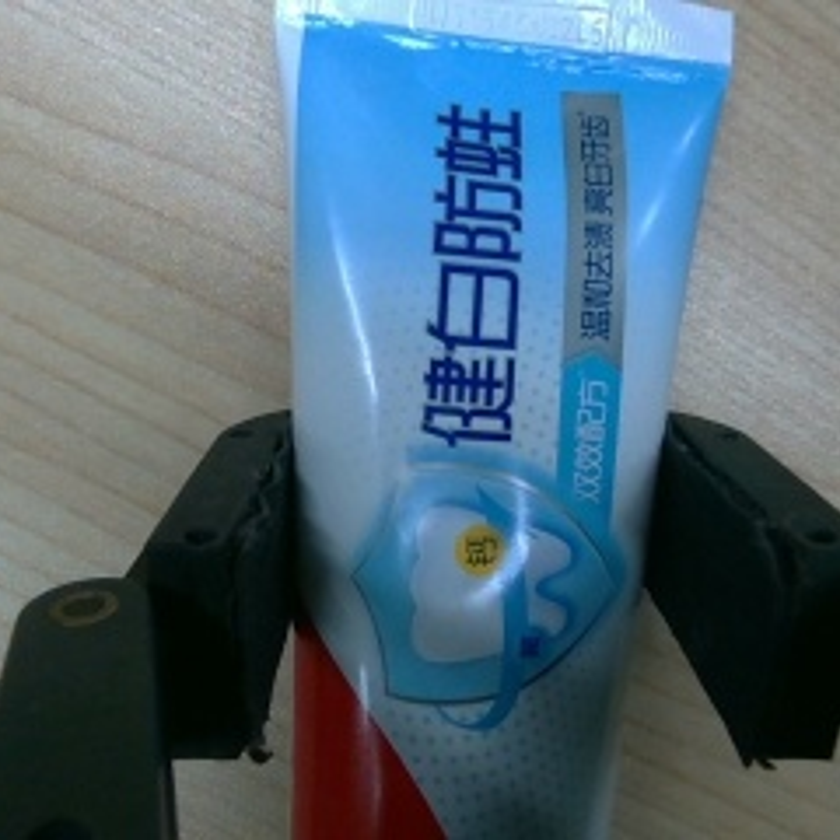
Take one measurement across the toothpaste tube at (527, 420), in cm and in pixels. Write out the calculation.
Physical size: about 3.8 cm
Opposite edges: (295, 420), (659, 420)
Apparent size = 659 - 295 = 364 px
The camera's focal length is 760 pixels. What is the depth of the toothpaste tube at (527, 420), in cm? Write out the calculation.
Depth = focal length * physical size / apparent size = 760 * 3.8 / 364 = 7.9 cm
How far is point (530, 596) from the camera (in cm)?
7.3
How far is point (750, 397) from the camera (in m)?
0.107
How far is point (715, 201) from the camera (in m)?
0.104
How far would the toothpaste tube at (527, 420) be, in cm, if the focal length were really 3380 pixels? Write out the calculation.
Depth = focal length * physical size / apparent size = 3380 * 3.8 / 364 = 35.3 cm
